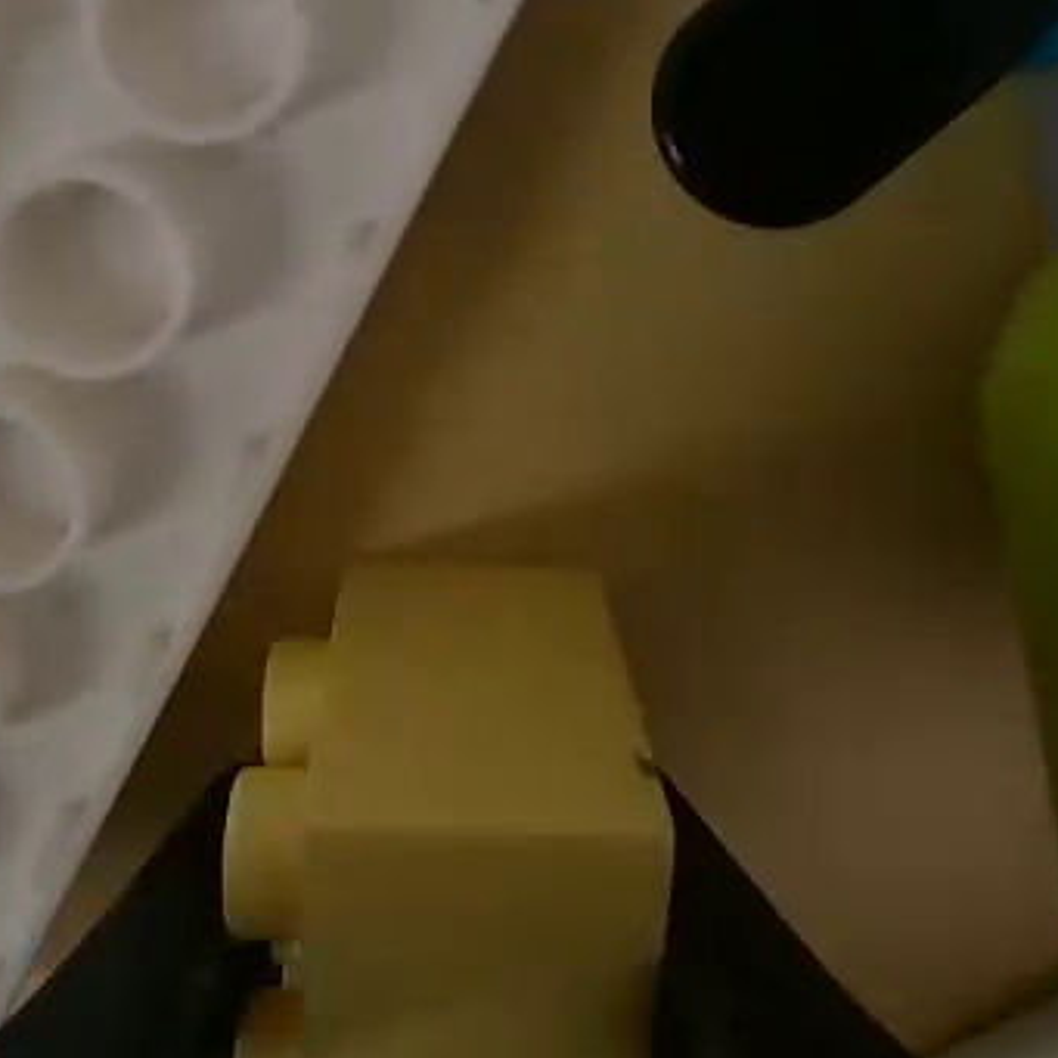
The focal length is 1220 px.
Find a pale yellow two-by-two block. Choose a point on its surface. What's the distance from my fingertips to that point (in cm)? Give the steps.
Where the fingertips would meet: pixel (436, 820), depth ~ 9.5 cm
Pale yellow two-by-two block: pixel (448, 836), depth ~ 6.3 cm
Forward = object depth - fingertip depth = 6.3 - 9.5 = -3.2 cm
Right of the fingertips ~ 0.0 cm
Down from the fingertips ~ -1.1 cm
Total distance = sqrt(forward**2 + right**2 + down**2) = sqrt((-3.2)**2 + 0.0**2 + (-1.1)**2) = 3.4 cm
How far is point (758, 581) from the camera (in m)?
0.098
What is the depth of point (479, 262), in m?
0.089
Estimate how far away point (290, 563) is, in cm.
9.3
